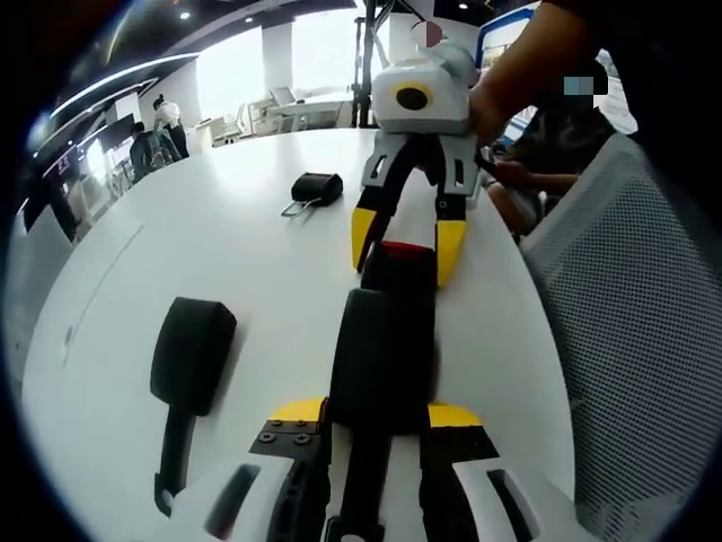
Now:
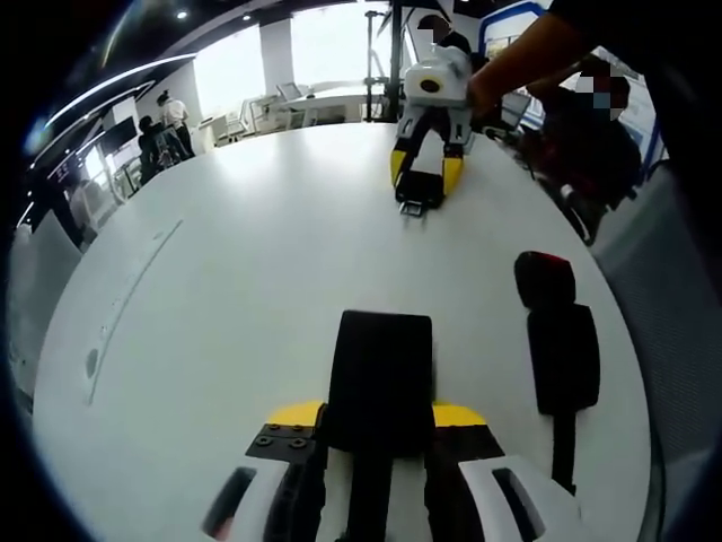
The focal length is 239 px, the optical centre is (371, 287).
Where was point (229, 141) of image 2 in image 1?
[225, 142]
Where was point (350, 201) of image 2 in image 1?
[258, 201]
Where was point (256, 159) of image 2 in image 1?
[215, 165]
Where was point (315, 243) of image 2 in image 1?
[214, 238]
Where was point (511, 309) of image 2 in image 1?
hidden
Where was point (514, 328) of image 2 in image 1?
hidden
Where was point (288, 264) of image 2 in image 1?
[190, 256]
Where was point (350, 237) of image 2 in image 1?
[239, 233]
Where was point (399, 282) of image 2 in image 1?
[255, 270]
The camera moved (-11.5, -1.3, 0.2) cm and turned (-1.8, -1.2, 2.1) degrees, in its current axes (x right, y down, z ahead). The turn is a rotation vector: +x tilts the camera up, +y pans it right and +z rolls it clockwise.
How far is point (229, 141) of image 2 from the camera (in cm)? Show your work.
In image 1: (225, 142)
Lens distortion: too large to triangulate
Estimated depth ≈ 269.9 cm
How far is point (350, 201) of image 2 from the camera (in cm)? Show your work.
In image 1: (258, 201)
Lens distortion: too large to triangulate
Estimated depth ≈ 25.6 cm
